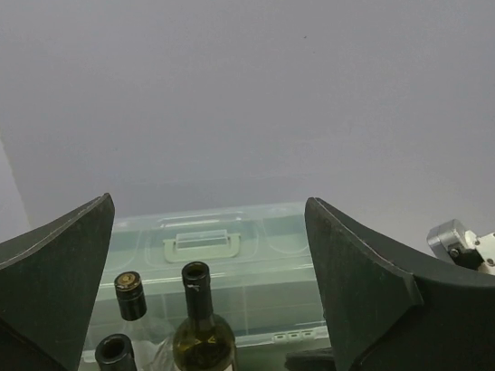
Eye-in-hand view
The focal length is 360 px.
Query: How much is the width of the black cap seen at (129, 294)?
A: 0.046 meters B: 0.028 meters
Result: B
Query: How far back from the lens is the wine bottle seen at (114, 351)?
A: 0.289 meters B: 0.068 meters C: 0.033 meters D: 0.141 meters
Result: A
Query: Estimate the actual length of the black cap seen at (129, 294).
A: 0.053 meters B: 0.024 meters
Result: A
